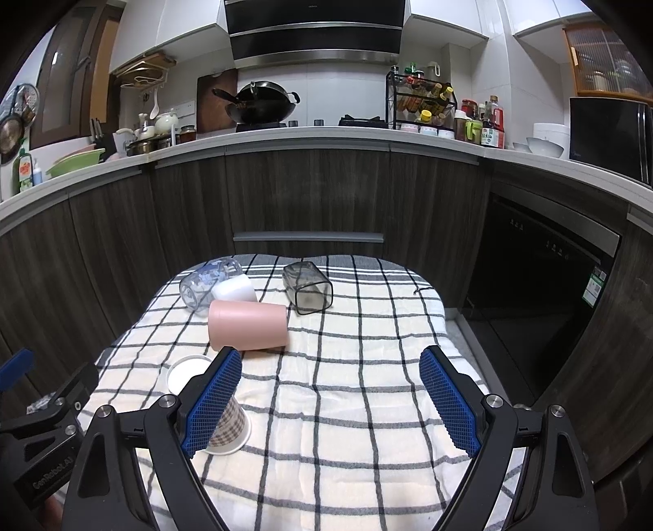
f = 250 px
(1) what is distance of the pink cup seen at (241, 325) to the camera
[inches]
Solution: approx. 12.2 inches
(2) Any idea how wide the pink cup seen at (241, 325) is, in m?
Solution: approx. 0.066 meters
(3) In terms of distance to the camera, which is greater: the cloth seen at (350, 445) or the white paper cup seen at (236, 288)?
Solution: the white paper cup
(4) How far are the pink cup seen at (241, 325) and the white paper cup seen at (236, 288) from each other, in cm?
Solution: approx. 8.9 centimeters
